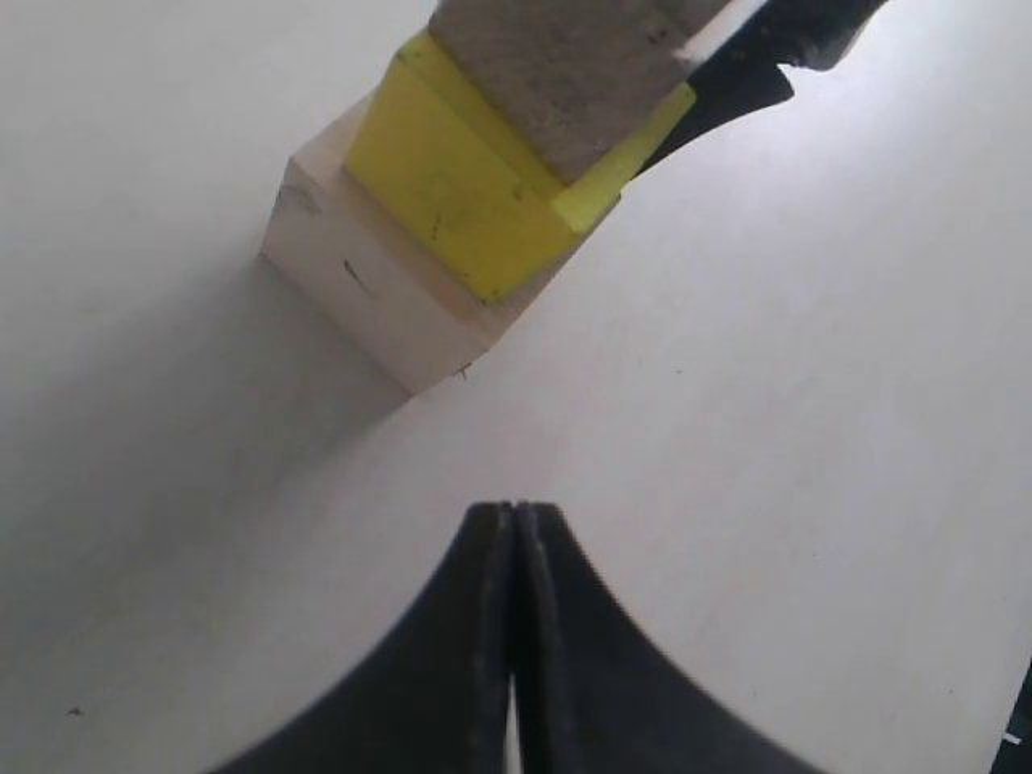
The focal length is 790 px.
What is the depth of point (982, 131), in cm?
49.5
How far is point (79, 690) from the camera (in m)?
0.242
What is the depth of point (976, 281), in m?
0.459
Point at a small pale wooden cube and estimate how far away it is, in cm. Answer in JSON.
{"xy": [339, 245], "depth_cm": 25.0}
